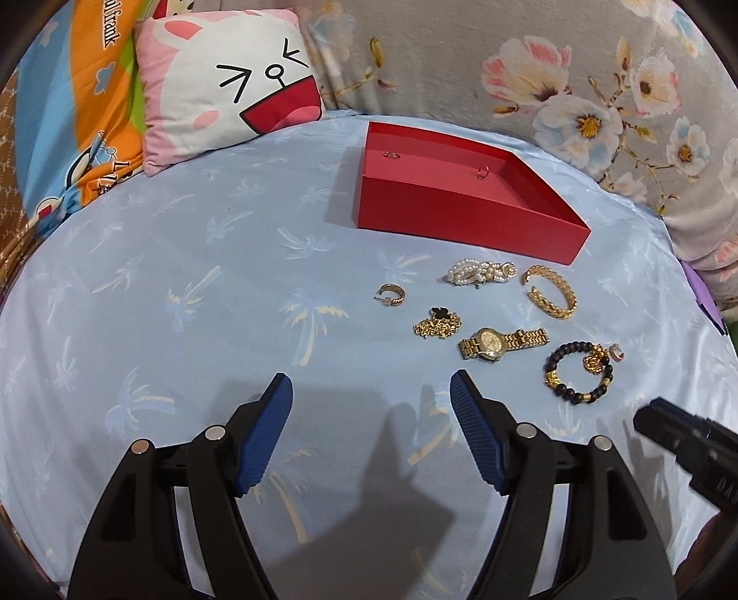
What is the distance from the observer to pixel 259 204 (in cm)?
25.4

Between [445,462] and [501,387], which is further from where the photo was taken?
[501,387]

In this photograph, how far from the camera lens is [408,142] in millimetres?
390

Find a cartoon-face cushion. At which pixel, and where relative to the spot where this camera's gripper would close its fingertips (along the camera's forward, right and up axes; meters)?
(226, 79), offset (0.169, -0.222, 0.378)

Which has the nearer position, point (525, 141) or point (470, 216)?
point (470, 216)

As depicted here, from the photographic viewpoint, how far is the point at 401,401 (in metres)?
0.141

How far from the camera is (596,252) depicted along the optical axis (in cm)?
30.0

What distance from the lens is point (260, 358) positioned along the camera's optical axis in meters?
0.146

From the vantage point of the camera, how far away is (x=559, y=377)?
0.524 ft

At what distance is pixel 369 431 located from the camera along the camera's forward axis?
0.421 feet

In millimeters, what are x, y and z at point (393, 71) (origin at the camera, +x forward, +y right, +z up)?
(443, 50, 469)

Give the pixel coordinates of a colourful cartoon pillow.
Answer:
(69, 116)

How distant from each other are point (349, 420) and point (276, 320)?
7.5cm

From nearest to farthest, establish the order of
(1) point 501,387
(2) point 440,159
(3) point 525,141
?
(1) point 501,387 < (2) point 440,159 < (3) point 525,141

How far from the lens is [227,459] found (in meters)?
0.064

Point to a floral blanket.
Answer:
(577, 69)

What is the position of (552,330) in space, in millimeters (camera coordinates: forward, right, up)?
(189, 144, -24)

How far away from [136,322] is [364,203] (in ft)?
0.649

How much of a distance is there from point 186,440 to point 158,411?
0.081 feet

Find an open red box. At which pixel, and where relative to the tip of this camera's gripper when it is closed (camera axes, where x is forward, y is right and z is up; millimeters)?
(461,208), offset (92, 78, 112)

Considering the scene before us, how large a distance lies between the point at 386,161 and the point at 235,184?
210 mm

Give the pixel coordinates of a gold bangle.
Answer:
(551, 296)

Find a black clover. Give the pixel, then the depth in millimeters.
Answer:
(438,323), 178 millimeters
